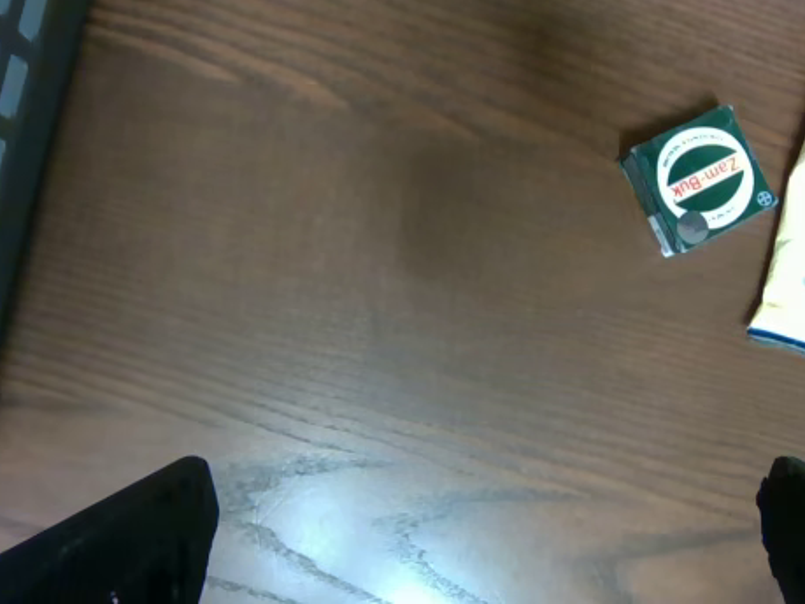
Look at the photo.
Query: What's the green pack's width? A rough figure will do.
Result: Around 7 centimetres.
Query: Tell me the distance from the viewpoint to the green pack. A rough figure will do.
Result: Around 30 centimetres.
